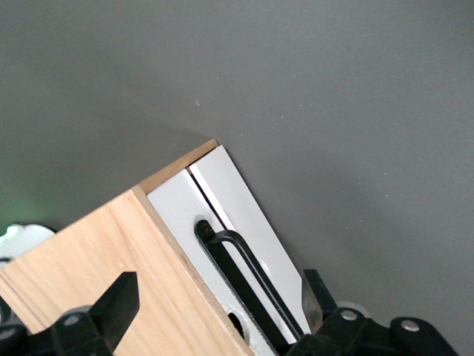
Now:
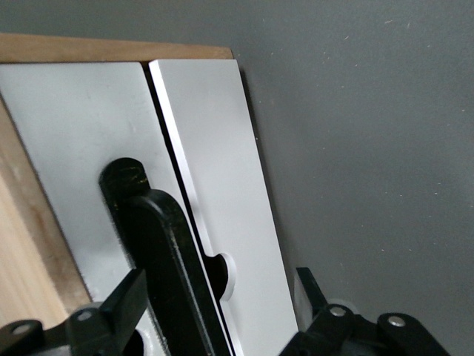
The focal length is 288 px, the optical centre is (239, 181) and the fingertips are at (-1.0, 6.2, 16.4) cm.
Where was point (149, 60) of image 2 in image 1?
[188, 165]
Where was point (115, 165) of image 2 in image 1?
[198, 224]
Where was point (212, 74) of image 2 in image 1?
[216, 159]
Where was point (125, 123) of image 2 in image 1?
[192, 202]
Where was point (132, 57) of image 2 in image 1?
[182, 167]
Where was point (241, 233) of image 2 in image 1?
[262, 247]
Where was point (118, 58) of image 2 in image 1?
[178, 170]
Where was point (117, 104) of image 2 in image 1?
[186, 194]
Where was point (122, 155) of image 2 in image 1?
[198, 219]
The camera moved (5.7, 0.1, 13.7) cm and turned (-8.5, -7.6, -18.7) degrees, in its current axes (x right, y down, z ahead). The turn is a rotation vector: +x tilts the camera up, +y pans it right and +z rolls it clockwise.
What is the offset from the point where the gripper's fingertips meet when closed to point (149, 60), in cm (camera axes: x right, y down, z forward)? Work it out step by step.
Same point in image 1: (188, 165)
Lens distortion: small
With the camera's turn undone = (188, 165) rotated by (8.5, 7.6, 18.7) degrees = (240, 113)
Shift in x = 240 − 149 = 91 px
Pixels from centre = 240 − 239 = 1 px
Depth = (focal length × move right − pixels from centre × move ahead) ÷ shift = (288 × 5.7 − 1 × 13.7) ÷ 91 = (1641.6 − 13.7) ÷ 91 = 1627.9 ÷ 91 = 17.9 cm
Right of the camera = (x − centre x) × depth ÷ focal length = (149 − 239) × 17.9 ÷ 288 = -5.6 cm
Down from the camera = (y − centre y) × depth ÷ focal length = (60 − 181) × 17.9 ÷ 288 = -7.5 cm
Offset = (right, down, depth) − fingertips = (-5.6, -7.5, 17.9) − (-1.0, 6.2, 16.4) = (-4.6, -13.7, 1.5) cm
Between the fingers? no
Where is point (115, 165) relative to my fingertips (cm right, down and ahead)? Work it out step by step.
Same point in image 1: (198, 224)
Lens distortion: small
With the camera's turn undone = (198, 224) rotated by (8.5, 7.6, 18.7) degrees = (232, 172)
Shift in x = 232 − 115 = 117 px
Pixels from centre = 232 − 239 = -7 px
Depth = (focal length × move right − pixels from centre × move ahead) ÷ shift = (288 × 5.7 − (-7) × 13.7) ÷ 117 = (1641.6 − (-95.9)) ÷ 117 = 1737.5 ÷ 117 = 14.9 cm
Right of the camera = (x − centre x) × depth ÷ focal length = (115 − 239) × 14.9 ÷ 288 = -6.4 cm
Down from the camera = (y − centre y) × depth ÷ focal length = (165 − 181) × 14.9 ÷ 288 = -0.8 cm
Offset = (right, down, depth) − fingertips = (-6.4, -0.8, 14.9) − (-1.0, 6.2, 16.4) = (-5.4, -7.0, -1.5) cm
Between the fingers? no
